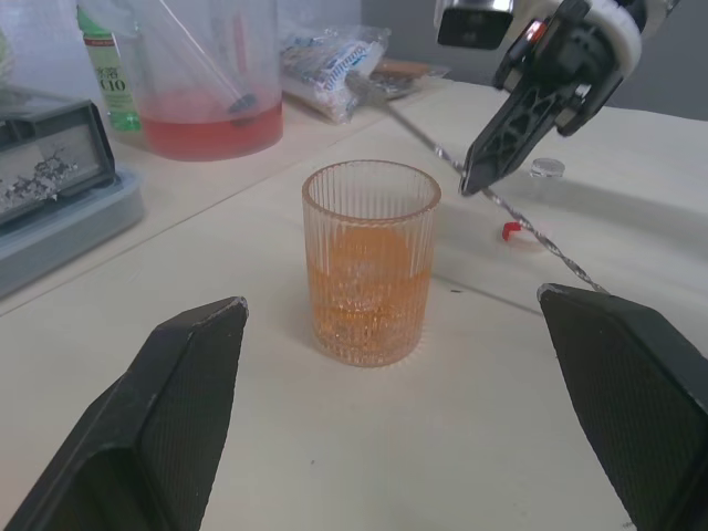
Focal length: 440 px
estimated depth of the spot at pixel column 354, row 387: 21.9 centimeters.
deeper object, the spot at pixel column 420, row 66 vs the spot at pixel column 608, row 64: The spot at pixel column 420, row 66.
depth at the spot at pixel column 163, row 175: 42.9 centimeters.
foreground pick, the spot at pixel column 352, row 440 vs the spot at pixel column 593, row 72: The spot at pixel column 352, row 440.
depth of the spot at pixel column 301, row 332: 25.2 centimeters.
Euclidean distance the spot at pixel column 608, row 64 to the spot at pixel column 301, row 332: 22.5 centimeters.
